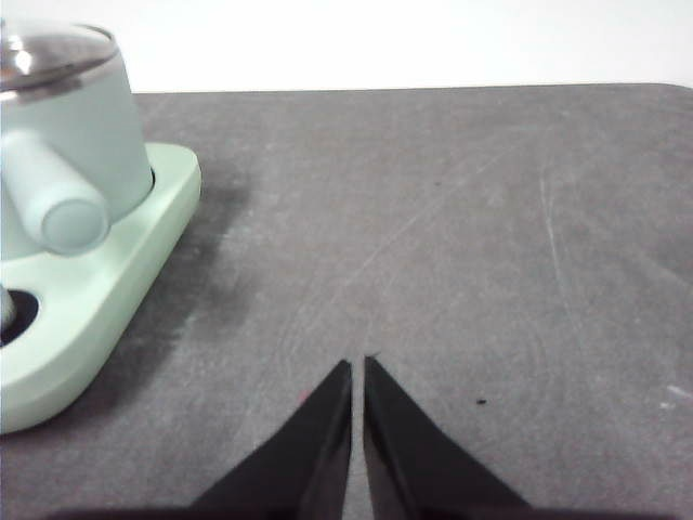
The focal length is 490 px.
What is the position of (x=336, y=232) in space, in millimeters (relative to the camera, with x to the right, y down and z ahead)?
(-15, -21, 383)

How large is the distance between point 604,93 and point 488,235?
1.303 ft

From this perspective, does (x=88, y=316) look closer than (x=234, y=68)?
Yes

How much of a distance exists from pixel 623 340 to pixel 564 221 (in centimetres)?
13.1

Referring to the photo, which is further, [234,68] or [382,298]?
[234,68]

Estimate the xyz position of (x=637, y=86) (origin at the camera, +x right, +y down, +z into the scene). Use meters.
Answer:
(0.384, -0.235, 0.668)

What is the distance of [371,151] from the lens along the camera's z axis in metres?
0.509

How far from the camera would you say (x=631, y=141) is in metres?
0.516

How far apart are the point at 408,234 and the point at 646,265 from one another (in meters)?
0.168

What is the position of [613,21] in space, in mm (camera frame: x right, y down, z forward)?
(330, -304, 626)

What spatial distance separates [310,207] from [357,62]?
33.4 centimetres

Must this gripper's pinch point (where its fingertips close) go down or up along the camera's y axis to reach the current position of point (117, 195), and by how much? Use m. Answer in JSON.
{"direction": "up", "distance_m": 0.067}

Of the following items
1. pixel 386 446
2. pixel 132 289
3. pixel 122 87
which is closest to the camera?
pixel 386 446

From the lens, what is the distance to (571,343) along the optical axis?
28.3 cm

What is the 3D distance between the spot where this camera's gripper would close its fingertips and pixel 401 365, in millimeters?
154

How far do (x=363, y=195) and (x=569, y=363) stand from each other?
22.6 cm

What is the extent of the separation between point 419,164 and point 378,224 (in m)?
0.119

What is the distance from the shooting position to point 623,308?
307mm

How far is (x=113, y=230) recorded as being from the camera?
28.6 cm

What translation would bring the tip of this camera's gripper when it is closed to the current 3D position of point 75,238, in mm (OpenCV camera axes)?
(-113, -38, 74)

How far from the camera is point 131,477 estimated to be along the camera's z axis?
0.221 m

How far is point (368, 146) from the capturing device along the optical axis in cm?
51.7

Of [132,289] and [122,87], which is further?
[122,87]

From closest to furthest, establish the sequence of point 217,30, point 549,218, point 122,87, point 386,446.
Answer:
point 386,446, point 122,87, point 549,218, point 217,30

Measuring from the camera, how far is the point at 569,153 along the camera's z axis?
1.622ft

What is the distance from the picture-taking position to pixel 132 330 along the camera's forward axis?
29.7 cm

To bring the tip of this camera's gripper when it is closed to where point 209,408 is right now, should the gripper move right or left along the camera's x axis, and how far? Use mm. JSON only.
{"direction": "left", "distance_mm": 75}
